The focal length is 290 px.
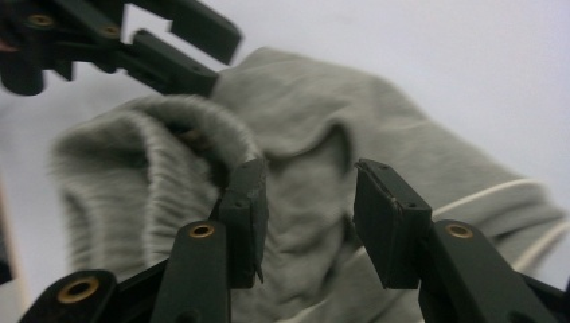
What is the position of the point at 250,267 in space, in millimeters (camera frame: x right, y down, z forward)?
(-8, 26, 72)

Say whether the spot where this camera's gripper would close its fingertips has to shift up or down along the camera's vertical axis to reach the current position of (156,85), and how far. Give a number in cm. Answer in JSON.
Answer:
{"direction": "up", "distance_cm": 4.2}

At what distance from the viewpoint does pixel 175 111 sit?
0.135 m

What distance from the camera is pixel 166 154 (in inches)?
5.10

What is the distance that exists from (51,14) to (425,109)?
0.220 m

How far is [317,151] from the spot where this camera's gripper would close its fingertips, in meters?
0.061

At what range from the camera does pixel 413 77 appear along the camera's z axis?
235mm

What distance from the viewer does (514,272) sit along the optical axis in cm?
5.4

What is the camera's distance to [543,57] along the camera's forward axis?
9.25 inches

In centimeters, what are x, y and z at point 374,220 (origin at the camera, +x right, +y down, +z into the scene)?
(2.6, 1.7, 8.4)

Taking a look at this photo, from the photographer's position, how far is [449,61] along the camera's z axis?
242 mm

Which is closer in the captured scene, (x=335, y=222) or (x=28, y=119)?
(x=335, y=222)

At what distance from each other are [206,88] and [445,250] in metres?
0.113

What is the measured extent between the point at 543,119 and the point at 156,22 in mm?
365

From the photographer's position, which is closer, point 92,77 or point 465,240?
point 465,240

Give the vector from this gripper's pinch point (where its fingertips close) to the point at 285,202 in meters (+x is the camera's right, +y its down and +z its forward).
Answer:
(-0.008, 0.016, 0.050)

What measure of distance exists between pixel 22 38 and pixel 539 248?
0.223 metres

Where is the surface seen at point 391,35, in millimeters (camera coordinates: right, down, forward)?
(99, -116, 269)

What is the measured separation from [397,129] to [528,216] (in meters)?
0.075

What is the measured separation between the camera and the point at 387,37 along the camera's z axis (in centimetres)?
26.8

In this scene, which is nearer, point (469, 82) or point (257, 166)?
point (257, 166)

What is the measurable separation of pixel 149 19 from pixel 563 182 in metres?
0.393

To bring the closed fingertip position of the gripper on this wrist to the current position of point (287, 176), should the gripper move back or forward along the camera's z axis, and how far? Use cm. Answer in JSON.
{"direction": "forward", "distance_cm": 5.7}

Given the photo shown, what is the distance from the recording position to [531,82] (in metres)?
0.220

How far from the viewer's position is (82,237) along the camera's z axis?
5.53 inches

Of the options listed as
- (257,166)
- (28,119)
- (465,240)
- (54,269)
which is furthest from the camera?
(28,119)

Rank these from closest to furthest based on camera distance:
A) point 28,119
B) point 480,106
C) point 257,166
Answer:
1. point 257,166
2. point 480,106
3. point 28,119
